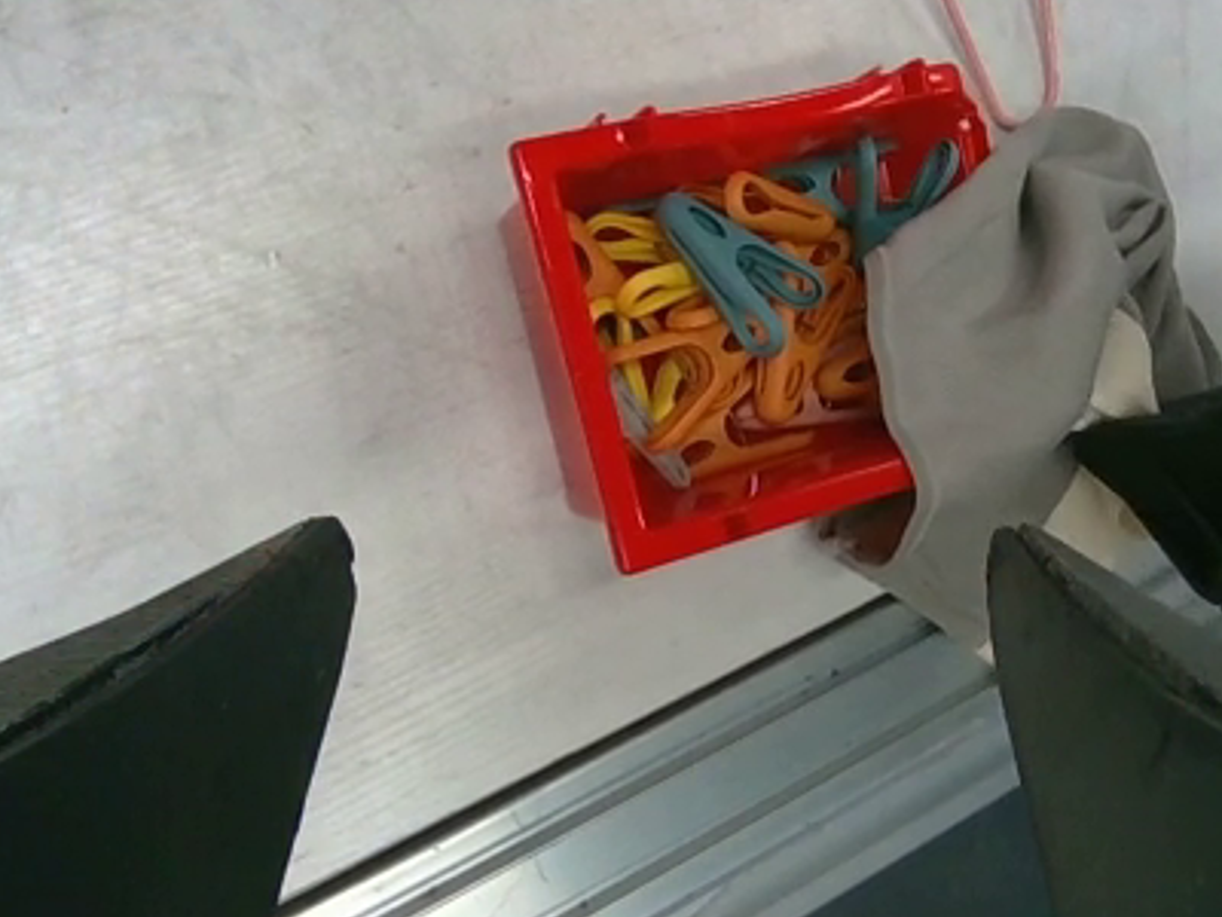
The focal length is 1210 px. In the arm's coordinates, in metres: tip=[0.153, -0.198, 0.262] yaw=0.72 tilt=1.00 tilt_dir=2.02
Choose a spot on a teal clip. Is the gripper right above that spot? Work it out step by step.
Teal clip: at (737, 270)
Spot straight below the gripper: (409, 504)
Offset right in the picture ≈ 0.085 m
Offset up in the picture ≈ 0.069 m
Picture right, in the arm's axes = (cos(yaw), sin(yaw)) = (cos(0.72), sin(0.72)) = (0.752, 0.659)
Picture up, in the arm's axes = (-sin(yaw), cos(yaw)) = (-0.659, 0.752)
Move = offset right × picture right + offset up × picture up = 0.085 × (0.752, 0.659) + 0.069 × (-0.659, 0.752) = (0.018, 0.108) m
New position = tip + move = (0.153, -0.198) + (0.018, 0.108) = (0.171, -0.090) m
Distance to move = √(0.018² + 0.108²) = 0.109 m
Lined up (within 0.02 m)? 0.109 ≥ 0.02, so no
